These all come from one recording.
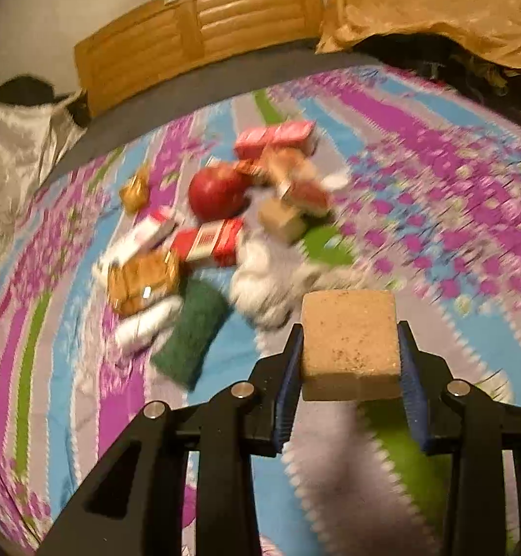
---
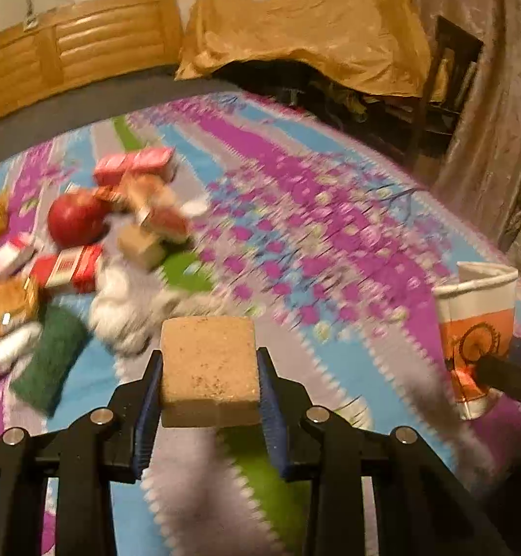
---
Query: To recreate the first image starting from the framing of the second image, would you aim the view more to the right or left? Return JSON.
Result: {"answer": "left"}
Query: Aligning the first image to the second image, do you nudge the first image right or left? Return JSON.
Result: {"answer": "left"}
